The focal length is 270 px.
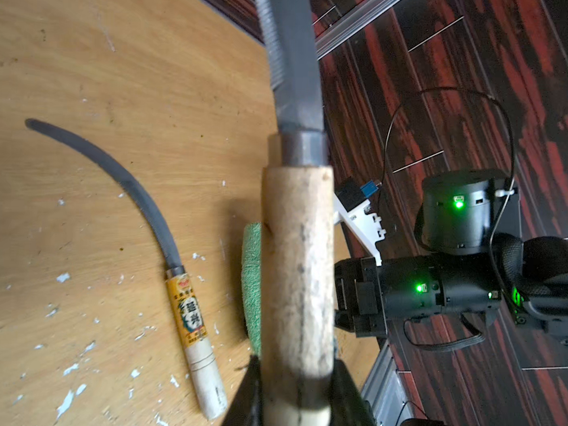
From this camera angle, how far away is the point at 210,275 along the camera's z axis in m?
0.314

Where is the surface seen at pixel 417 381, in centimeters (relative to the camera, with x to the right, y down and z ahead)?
(32.4, 38.2, 63.9)

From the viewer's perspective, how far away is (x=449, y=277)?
0.246 meters

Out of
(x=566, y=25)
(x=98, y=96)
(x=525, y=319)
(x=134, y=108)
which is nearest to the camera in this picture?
(x=525, y=319)

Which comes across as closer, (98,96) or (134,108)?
(98,96)

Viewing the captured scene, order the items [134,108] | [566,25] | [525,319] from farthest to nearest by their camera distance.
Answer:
[566,25] → [134,108] → [525,319]

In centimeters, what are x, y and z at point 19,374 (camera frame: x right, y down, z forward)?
(-16.9, 9.7, 17.6)

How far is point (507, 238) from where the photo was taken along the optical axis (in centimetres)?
22.6

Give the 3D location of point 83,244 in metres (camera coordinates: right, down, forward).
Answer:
(-0.163, 0.024, 0.225)

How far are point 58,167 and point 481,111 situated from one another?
0.679m

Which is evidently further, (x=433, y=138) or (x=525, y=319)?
(x=433, y=138)

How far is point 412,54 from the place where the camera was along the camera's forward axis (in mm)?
596

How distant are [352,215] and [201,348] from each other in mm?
194

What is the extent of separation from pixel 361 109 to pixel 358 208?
0.450m

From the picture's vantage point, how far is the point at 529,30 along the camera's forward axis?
1.631 feet

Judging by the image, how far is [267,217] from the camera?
0.220 ft

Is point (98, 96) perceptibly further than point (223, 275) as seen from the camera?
No

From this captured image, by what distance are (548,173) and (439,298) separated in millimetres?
447

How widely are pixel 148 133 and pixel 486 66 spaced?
0.625 metres

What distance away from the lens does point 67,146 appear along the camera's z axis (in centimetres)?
23.7

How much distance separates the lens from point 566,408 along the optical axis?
19.77 inches

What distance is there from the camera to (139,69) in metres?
0.322
